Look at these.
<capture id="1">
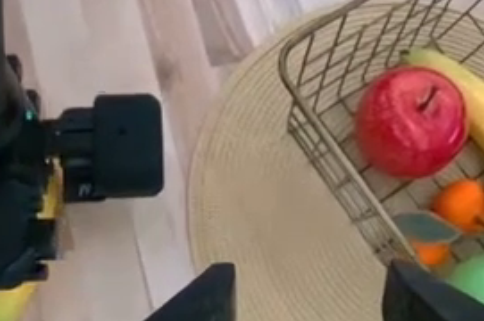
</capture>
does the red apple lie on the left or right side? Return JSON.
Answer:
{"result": "right"}
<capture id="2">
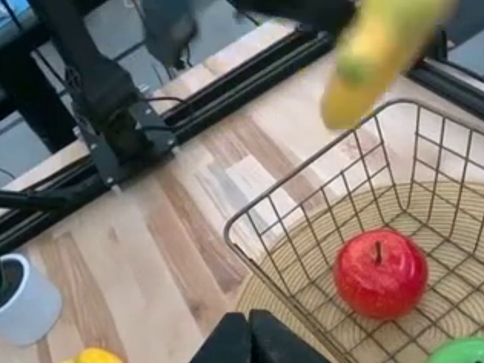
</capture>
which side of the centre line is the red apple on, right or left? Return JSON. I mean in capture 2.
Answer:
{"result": "right"}
